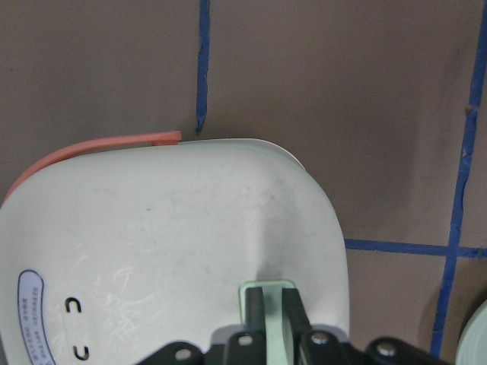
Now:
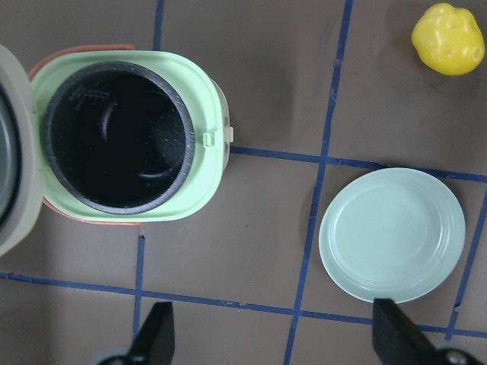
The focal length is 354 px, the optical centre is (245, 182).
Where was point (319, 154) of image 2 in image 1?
[446, 244]
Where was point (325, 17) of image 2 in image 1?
[451, 47]
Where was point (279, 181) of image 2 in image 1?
[387, 283]
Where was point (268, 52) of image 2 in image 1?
[366, 103]
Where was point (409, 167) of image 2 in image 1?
out of view
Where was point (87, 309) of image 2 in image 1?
out of view
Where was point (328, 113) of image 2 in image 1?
[459, 185]
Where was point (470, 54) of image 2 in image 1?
out of view
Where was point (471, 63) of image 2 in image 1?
out of view
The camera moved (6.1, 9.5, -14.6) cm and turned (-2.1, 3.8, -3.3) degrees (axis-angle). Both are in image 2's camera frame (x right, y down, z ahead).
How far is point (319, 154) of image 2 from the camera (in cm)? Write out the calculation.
Same point in image 1: (446, 244)
Lens distortion: small
Without the rotation = (446, 244) rotated by (2.1, -3.8, 3.3) degrees = (412, 239)
Shift in x = 412 - 319 = 93 px
Pixels from centre = 412 - 245 = 167 px
Depth = (focal length * move right - pixels from centre * move ahead) / shift = (354 * 6.1 - 167 * (-14.6)) / 93 = (2159.4 - (-2438.2)) / 93 = 4597.6 / 93 = 49.4 cm
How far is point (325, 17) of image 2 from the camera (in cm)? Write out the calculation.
Same point in image 1: (451, 47)
Lens distortion: small
Without the rotation = (451, 47) rotated by (2.1, -3.8, 3.3) degrees = (431, 48)
Shift in x = 431 - 325 = 106 px
Pixels from centre = 431 - 245 = 186 px
Depth = (focal length * move right - pixels from centre * move ahead) / shift = (354 * 6.1 - 186 * (-14.6)) / 106 = (2159.4 - (-2715.6)) / 106 = 4875 / 106 = 46.0 cm
